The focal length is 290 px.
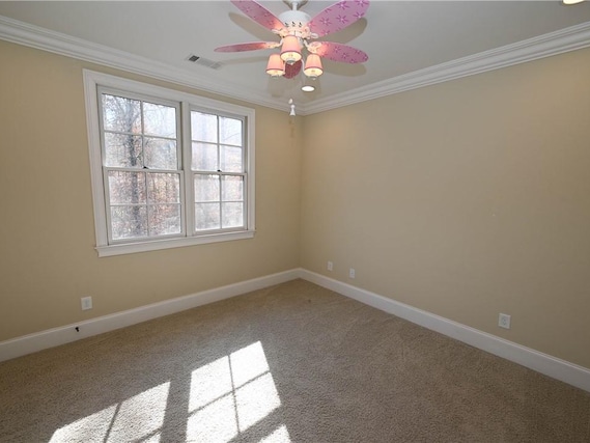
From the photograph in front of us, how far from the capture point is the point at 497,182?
7.88 ft

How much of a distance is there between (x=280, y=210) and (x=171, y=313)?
1827mm

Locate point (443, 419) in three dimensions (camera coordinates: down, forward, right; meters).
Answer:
(1.23, 1.79, 0.92)

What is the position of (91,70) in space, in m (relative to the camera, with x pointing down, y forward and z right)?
(-1.26, 2.43, -1.69)

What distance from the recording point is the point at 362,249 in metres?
3.48

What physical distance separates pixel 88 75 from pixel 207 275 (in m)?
2.19

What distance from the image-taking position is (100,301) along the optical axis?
2.67 metres

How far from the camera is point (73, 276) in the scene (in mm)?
2514

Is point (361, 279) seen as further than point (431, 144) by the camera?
Yes

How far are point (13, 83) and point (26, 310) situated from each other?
1750mm

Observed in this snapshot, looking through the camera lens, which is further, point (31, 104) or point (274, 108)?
point (274, 108)

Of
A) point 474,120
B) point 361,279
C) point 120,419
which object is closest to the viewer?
point 120,419

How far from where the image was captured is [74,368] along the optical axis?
2.19 m

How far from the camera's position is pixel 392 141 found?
10.1 feet

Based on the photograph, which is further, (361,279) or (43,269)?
(361,279)

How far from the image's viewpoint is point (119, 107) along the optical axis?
265 cm

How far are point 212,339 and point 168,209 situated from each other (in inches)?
54.6

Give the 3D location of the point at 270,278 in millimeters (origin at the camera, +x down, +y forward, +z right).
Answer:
(781, 3957, -336)

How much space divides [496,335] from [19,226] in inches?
157

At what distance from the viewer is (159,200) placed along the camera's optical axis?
2.95 metres

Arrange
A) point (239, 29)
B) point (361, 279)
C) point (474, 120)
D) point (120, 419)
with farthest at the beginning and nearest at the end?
point (361, 279) > point (474, 120) > point (239, 29) > point (120, 419)

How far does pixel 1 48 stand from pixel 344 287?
380 cm

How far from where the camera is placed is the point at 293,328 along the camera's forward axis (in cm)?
288
